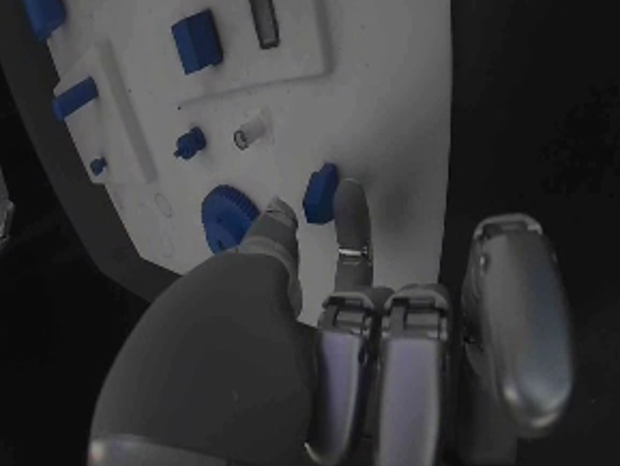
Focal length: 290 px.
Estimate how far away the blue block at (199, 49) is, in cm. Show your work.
Physical size ≈ 2.1 cm
Edges: (191, 18), (205, 68)
Size in the image = sqrt((205 - 191)^2 + (68 - 18)^2) = 52 px
Distance = focal length * physical size / size in the image = 290 * 2.1 / 52 = 11.7 cm
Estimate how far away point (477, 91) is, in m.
0.100
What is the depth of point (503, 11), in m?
0.077
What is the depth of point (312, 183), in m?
0.143
